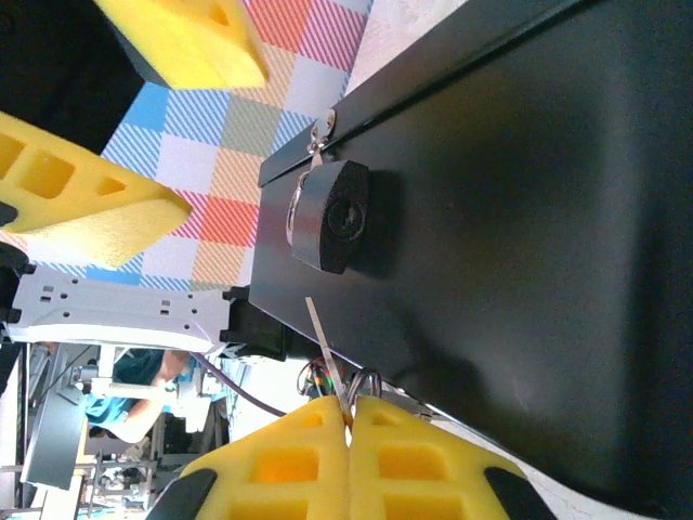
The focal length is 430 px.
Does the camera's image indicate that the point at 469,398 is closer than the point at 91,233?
Yes

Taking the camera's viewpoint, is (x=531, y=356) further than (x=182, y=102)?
No

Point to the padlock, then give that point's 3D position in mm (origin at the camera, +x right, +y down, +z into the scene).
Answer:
[329,217], at (-3, -12, 116)

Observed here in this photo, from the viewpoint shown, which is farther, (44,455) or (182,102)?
(44,455)

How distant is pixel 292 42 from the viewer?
662 mm

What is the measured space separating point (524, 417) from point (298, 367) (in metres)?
0.613

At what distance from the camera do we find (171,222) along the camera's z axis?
0.112 meters

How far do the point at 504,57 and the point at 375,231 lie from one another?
0.054 m

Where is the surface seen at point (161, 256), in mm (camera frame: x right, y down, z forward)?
(-322, -10, 761)

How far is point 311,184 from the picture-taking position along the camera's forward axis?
12.8 cm

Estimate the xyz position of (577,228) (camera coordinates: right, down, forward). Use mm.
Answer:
(34, -5, 61)

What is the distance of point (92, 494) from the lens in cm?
321.2

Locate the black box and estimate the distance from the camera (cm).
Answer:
(520,217), 7.1 cm

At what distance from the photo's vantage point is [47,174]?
0.102m

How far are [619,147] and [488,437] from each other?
0.165 feet

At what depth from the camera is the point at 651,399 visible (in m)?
0.053

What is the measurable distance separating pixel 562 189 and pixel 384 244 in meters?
0.054

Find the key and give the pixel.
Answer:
[323, 347]

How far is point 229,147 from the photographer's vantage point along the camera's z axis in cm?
71.1

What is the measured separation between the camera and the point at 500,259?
0.074 metres
